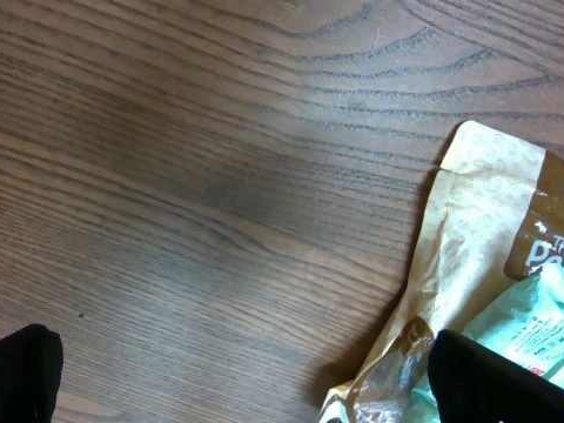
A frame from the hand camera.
The gripper backs away from the green packet seen at [550, 333] by moving to the left.
the on-screen vertical direction for getting the beige-and-brown snack bag seen at [518, 215] to the green packet seen at [550, 333] is down
Direction to move the gripper sideways, away from the beige-and-brown snack bag seen at [518, 215]: left.
